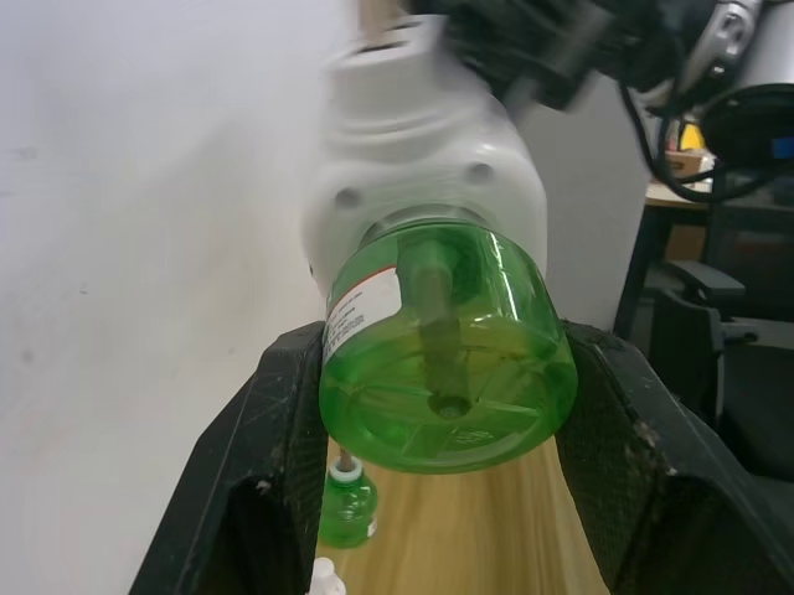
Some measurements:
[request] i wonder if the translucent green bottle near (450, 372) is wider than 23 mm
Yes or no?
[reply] yes
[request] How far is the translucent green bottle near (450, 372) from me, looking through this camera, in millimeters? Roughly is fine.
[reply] 72 mm
